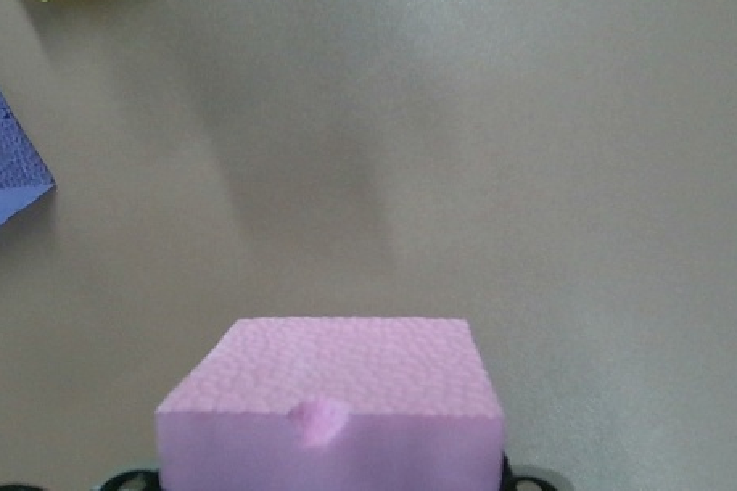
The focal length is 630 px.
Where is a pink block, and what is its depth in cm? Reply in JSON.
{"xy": [333, 445], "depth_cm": 9.7}
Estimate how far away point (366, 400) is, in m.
0.102
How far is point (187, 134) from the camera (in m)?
0.287
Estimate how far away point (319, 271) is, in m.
0.288
